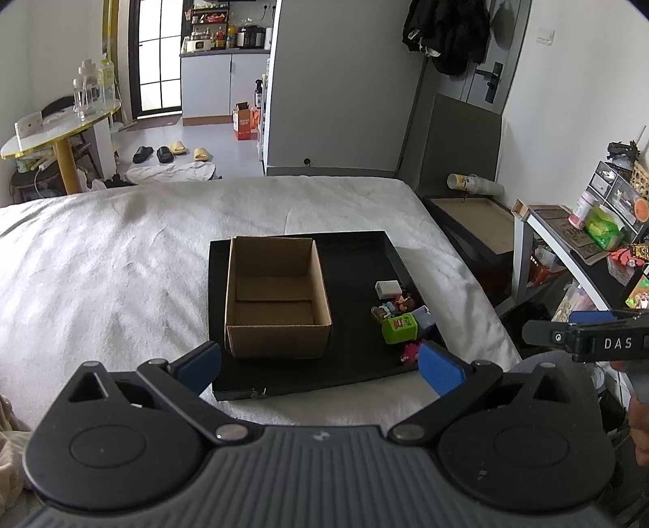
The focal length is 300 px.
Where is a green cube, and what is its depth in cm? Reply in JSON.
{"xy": [400, 330], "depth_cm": 48.4}
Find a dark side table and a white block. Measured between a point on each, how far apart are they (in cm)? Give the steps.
Dark side table: at (479, 223), depth ≈ 88.8 cm
White block: at (387, 289), depth ≈ 57.9 cm
Gap across the image ≈ 43.6 cm
Depth gap = 88.8 - 57.9 = 30.9 cm
Total distance = √(gap across the image² + depth gap²) = √(43.6² + 30.9²) = 53.4 cm
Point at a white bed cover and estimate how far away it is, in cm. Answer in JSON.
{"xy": [122, 252], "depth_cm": 59.5}
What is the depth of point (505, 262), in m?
0.72
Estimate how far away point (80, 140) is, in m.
1.19
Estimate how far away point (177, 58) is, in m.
2.25
